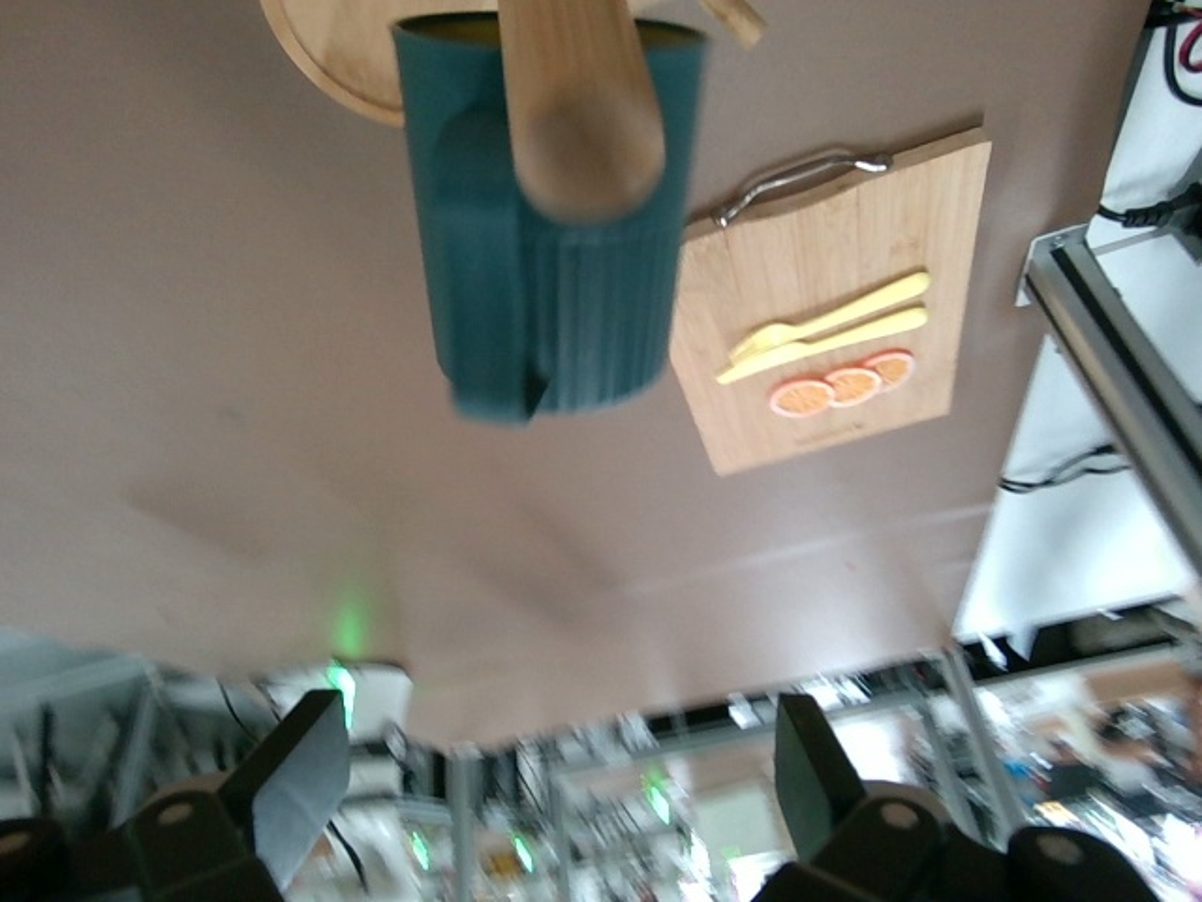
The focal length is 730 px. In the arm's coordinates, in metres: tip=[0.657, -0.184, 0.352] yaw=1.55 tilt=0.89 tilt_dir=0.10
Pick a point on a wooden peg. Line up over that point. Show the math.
Wooden peg: at (585, 113)
Spot straight below the gripper: (476, 5)
Gap right in the picture ≈ 0.018 m
Gap up in the picture ≈ 0.107 m (as if seen from straight overhead; perspective puts the point's pixel below the landing spot)
Picture right, in the arm's axes = (cos(yaw), sin(yaw)) = (cos(1.55), sin(1.55)) = (0.021, 1.000)
Picture up, in the arm's axes = (-sin(yaw), cos(yaw)) = (-1.000, 0.021)
Move = gap right × picture right + gap up × picture up = 0.018 × (0.021, 1.000) + 0.107 × (-1.000, 0.021) = (-0.107, 0.020) m
Target = tip + move = (0.657, -0.184) + (-0.107, 0.020) = (0.550, -0.164) m
Length of the move = √((-0.107)² + 0.020²) = 0.109 m
Already lined up (within 0.02 m)? 0.109 ≥ 0.02, so no
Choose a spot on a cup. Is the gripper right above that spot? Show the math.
Cup: at (545, 264)
Spot straight below the gripper: (476, 5)
Gap right in the picture ≈ 0.011 m
Gap up in the picture ≈ 0.064 m (as if seen from straight overhead; perspective puts the point's pixel below the landing spot)
Picture right, in the arm's axes = (cos(yaw), sin(yaw)) = (cos(1.55), sin(1.55)) = (0.021, 1.000)
Picture up, in the arm's axes = (-sin(yaw), cos(yaw)) = (-1.000, 0.021)
Move = gap right × picture right + gap up × picture up = 0.011 × (0.021, 1.000) + 0.064 × (-1.000, 0.021) = (-0.064, 0.012) m
Target = tip + move = (0.657, -0.184) + (-0.064, 0.012) = (0.593, -0.172) m
Length of the move = √((-0.064)² + 0.012²) = 0.065 m
Lined up (within 0.02 m)? 0.065 ≥ 0.02, so no
